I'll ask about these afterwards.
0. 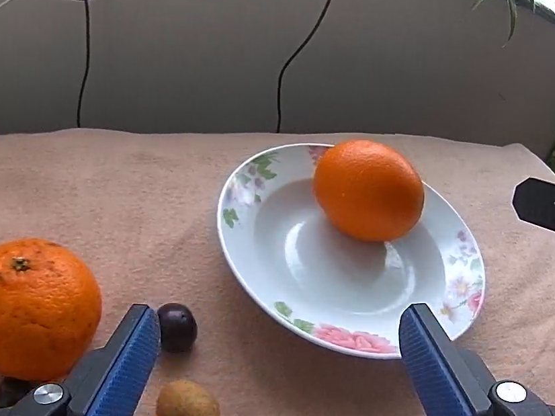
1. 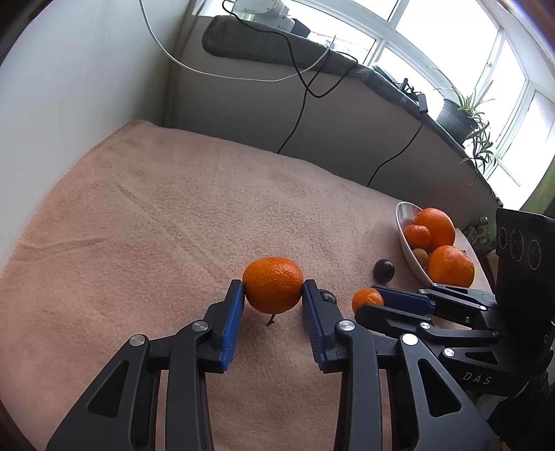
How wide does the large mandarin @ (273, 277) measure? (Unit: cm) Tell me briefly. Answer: For the large mandarin @ (273, 277), the width is 3.6 centimeters.
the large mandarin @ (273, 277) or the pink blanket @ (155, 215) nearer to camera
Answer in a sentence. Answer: Of the large mandarin @ (273, 277) and the pink blanket @ (155, 215), the lower depth value goes to the large mandarin.
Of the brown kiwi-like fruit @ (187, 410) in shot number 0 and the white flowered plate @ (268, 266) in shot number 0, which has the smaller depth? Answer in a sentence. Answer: For the brown kiwi-like fruit @ (187, 410) in shot number 0 versus the white flowered plate @ (268, 266) in shot number 0, closer to the camera is the brown kiwi-like fruit.
